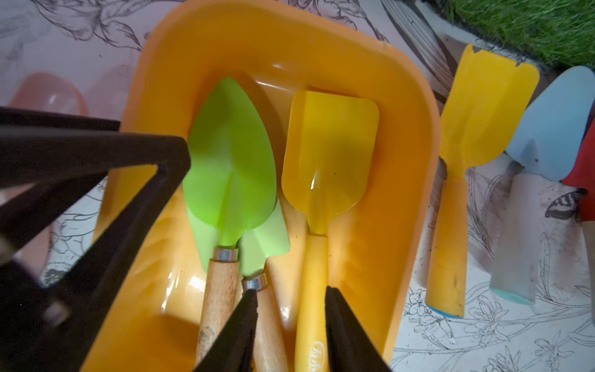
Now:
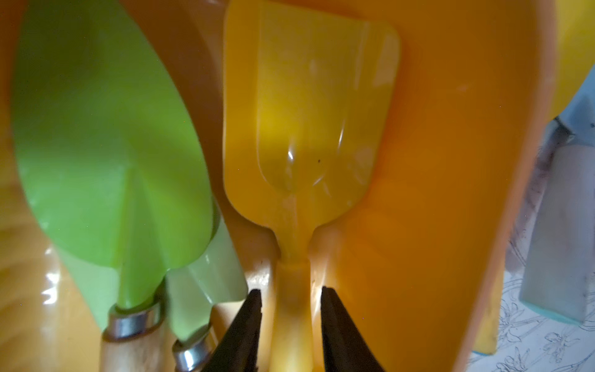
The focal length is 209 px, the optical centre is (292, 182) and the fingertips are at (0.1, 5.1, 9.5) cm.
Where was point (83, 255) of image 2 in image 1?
[203, 216]
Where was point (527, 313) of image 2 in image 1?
[512, 314]
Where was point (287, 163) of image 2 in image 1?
[316, 175]
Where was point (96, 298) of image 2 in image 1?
[203, 245]
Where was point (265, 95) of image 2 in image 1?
[306, 137]
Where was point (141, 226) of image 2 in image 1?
[236, 201]
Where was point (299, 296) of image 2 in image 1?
[323, 253]
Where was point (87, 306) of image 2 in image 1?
[196, 252]
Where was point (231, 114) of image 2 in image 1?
[289, 145]
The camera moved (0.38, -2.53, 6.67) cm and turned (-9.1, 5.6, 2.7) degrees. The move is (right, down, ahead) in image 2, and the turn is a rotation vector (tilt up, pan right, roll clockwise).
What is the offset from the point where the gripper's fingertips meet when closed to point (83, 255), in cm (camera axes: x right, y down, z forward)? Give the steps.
In image 1: (203, 216)
Lens distortion: small
Corrected for the turn = (203, 216) rotated by (9.1, -5.6, -2.7) degrees = (180, 188)
Disparity in x = 180 - 83 = 97 px
Pixels from centre = 180 - 292 = -112 px
Depth = (focal length · move right - pixels from centre · move ahead) / disparity = (209 · 0.38 - (-112) · 6.67) / 97 = (79.42 - (-747.04)) / 97 = 826.46 / 97 = 8.5 cm
Right of the camera ≈ -8.5 cm
Down from the camera ≈ 2.8 cm
Offset = (right, down, depth) - fingertips = (-8.5, 2.8, 8.5) - (0.1, 5.1, 9.5) = (-8.6, -2.3, -1.0) cm
Would the fingertips close on that exact spot? no
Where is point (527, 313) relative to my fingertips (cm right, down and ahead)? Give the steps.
In image 1: (512, 314)
Lens distortion: small
Corrected for the turn = (512, 314) rotated by (9.1, -5.6, -2.7) degrees = (464, 254)
Disparity in x = 464 - 527 = -63 px
Pixels from centre = 464 - 292 = 172 px
Depth = (focal length · move right - pixels from centre · move ahead) / disparity = (209 · 0.38 - 172 · 6.67) / (-63) = (79.42 - 1147.24) / (-63) = -1067.82 / (-63) = 16.9 cm
Right of the camera ≈ 19.1 cm
Down from the camera ≈ 9.9 cm
Offset = (right, down, depth) - fingertips = (19.1, 9.9, 16.9) - (0.1, 5.1, 9.5) = (19.0, 4.8, 7.4) cm
Would the fingertips close on that exact spot? no
